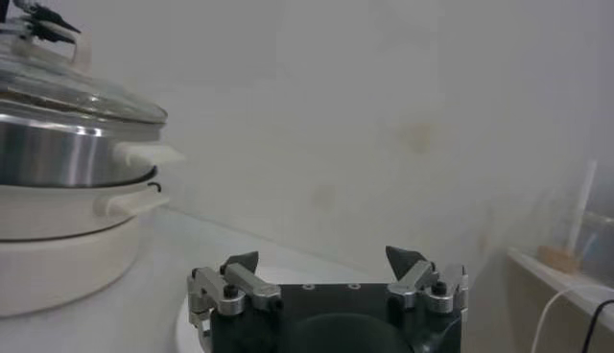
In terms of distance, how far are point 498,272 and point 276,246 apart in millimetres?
510

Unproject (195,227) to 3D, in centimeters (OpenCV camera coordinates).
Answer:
(-24.1, 9.6, 66.7)

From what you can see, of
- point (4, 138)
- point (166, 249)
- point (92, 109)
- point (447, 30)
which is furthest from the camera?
point (447, 30)

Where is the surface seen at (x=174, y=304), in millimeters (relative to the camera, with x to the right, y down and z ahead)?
(-181, 163, 419)

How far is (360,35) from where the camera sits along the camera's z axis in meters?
0.645

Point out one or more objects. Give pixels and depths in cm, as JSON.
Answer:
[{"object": "steamer", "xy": [57, 153], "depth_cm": 29.5}]

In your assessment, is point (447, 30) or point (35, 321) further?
point (447, 30)

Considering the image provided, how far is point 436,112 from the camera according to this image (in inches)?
26.05

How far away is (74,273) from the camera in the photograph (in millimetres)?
350

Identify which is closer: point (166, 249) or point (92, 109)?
point (92, 109)

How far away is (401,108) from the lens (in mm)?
665

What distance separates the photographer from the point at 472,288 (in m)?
0.729

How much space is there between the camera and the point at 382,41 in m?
0.645

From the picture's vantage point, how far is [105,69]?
0.693 m

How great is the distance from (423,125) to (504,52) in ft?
0.697

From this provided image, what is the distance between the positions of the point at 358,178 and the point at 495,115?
0.314 meters

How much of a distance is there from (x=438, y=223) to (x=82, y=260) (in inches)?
25.46

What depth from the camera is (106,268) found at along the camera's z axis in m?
0.388
